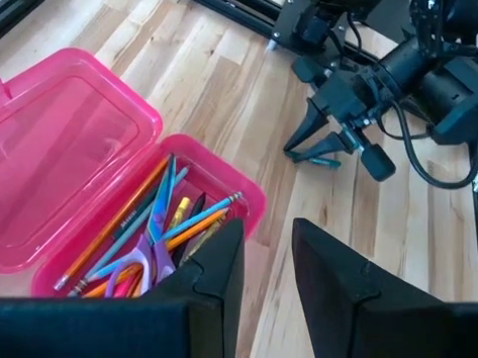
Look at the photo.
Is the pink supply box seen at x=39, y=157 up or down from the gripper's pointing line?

down

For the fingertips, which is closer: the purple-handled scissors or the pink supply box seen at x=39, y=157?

purple-handled scissors

